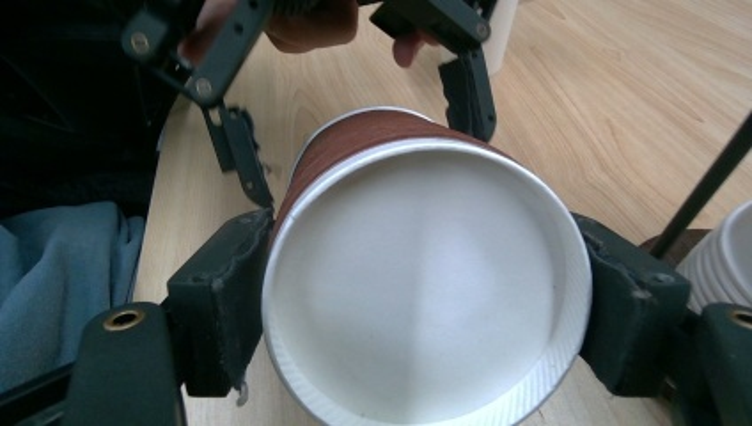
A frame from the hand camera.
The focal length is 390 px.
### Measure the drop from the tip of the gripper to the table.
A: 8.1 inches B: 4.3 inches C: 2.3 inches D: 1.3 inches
B: 4.3 inches

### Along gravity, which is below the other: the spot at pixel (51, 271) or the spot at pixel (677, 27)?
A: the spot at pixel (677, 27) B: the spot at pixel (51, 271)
A: the spot at pixel (677, 27)

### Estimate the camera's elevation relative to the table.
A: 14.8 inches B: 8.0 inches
B: 8.0 inches

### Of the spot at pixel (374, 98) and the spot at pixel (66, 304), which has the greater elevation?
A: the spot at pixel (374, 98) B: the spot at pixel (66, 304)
B: the spot at pixel (66, 304)

